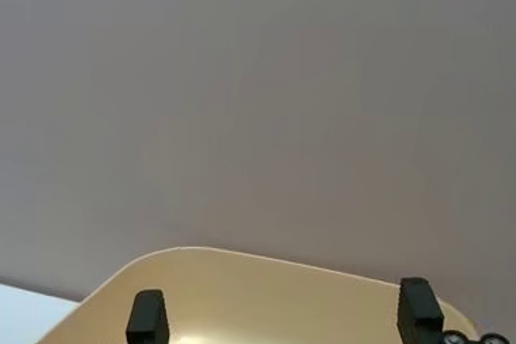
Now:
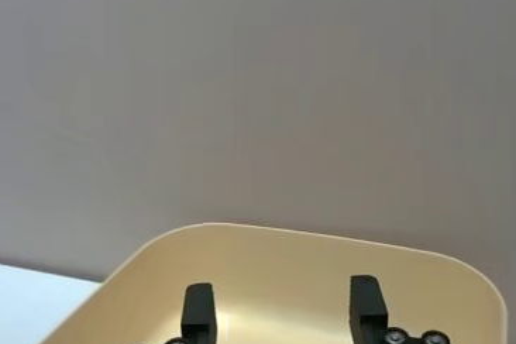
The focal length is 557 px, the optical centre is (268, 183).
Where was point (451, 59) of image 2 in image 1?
[441, 110]
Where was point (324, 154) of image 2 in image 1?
[313, 189]
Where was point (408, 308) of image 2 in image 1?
[381, 342]
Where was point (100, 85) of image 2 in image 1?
[98, 104]
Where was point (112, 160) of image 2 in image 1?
[100, 178]
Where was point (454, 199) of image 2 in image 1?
[433, 240]
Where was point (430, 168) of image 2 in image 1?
[413, 209]
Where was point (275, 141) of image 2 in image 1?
[267, 173]
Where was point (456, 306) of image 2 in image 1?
hidden
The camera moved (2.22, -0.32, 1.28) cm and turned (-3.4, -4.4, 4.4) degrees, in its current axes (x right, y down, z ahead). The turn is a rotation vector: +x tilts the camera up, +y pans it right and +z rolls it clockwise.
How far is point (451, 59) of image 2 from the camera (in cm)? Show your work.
Match in image 1: (441, 110)
Lens distortion: small
Corrected for the turn = (441, 110) rotated by (3.4, 4.4, -4.4) degrees = (484, 58)
Disparity in x = 484 − 451 = 33 px
Pixels from centre = 484 − 268 = 216 px
Depth = (focal length × move right − pixels from centre × move ahead) ÷ disparity = (557 × 2.22 − 216 × 1.28) ÷ 33 = (1236.54 − 276.48) ÷ 33 = 960.06 ÷ 33 = 29.1 cm
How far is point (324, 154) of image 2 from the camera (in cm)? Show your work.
Match in image 1: (313, 189)
Lens distortion: small
Corrected for the turn = (313, 189) rotated by (3.4, 4.4, -4.4) degrees = (356, 151)
Disparity in x = 356 − 324 = 32 px
Pixels from centre = 356 − 268 = 88 px
Depth = (focal length × move right − pixels from centre × move ahead) ÷ disparity = (557 × 2.22 − 88 × 1.28) ÷ 32 = (1236.54 − 112.64) ÷ 32 = 1123.9 ÷ 32 = 35.1 cm
